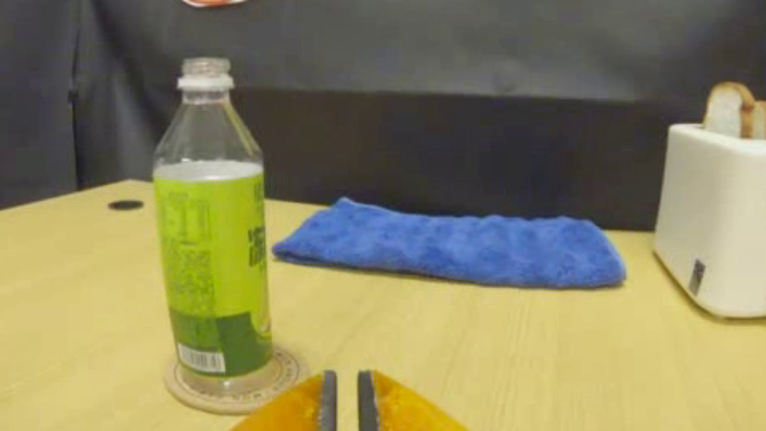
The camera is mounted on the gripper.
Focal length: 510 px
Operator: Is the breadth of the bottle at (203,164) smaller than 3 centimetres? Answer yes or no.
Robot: No
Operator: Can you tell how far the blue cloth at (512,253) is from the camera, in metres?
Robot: 0.497 metres or so.
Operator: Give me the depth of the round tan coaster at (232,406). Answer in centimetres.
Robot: 24.9 centimetres, roughly.
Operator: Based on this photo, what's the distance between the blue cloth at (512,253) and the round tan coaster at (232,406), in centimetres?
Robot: 34.0 centimetres or so.
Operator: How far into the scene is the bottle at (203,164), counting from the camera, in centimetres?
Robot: Maybe 24.0 centimetres.
